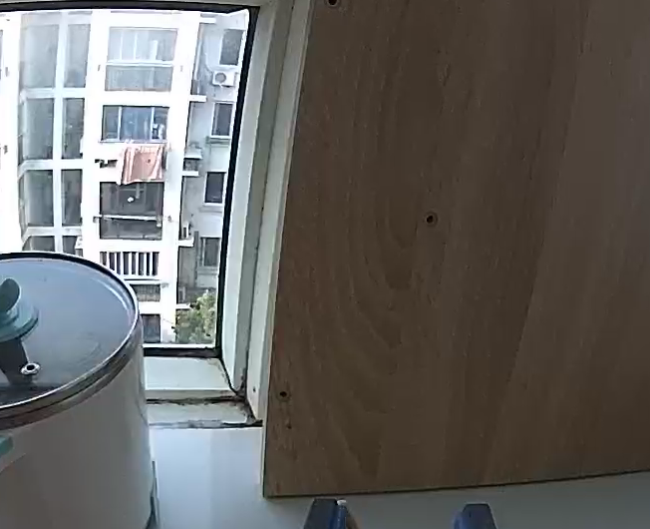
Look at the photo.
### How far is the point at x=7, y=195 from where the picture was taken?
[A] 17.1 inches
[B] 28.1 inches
A

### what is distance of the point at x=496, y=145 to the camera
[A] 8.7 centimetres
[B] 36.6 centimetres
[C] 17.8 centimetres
B

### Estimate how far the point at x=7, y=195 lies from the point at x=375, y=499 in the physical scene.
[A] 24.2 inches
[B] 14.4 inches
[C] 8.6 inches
B

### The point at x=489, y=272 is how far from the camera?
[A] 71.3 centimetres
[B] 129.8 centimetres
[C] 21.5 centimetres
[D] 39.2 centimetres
D

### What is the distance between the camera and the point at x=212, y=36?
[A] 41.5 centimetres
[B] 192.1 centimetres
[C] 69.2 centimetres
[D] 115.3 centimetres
A

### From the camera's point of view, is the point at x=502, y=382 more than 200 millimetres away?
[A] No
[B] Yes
B

